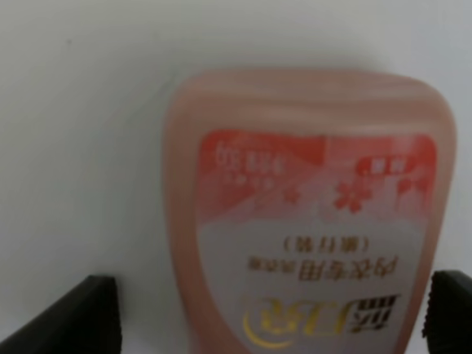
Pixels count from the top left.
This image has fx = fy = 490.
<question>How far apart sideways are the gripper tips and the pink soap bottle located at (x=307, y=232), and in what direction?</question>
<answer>For the pink soap bottle located at (x=307, y=232): 0.5 centimeters to the right.</answer>
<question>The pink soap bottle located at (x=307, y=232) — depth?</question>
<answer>About 8.4 centimeters from the camera.</answer>
